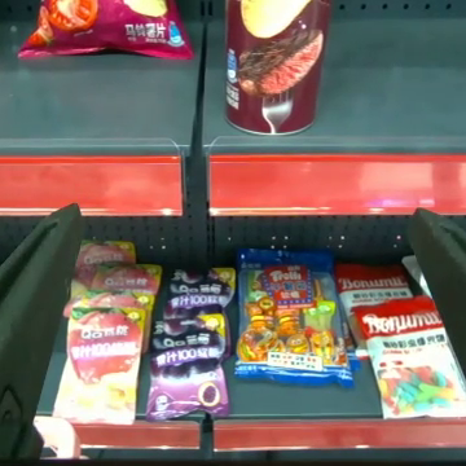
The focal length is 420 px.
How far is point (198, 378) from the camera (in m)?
0.576
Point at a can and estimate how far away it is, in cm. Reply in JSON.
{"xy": [276, 27], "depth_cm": 23.8}
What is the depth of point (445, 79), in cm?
34.6
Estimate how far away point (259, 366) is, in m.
0.576
